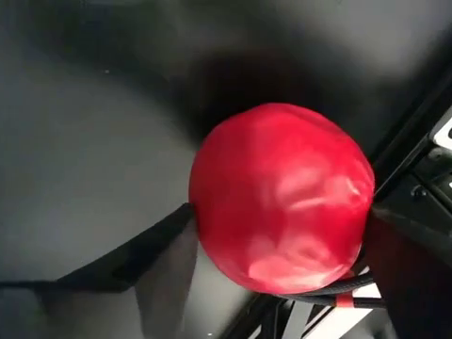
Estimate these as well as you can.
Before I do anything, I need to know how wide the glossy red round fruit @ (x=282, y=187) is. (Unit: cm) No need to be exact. 6
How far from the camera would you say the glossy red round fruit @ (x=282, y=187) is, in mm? 91
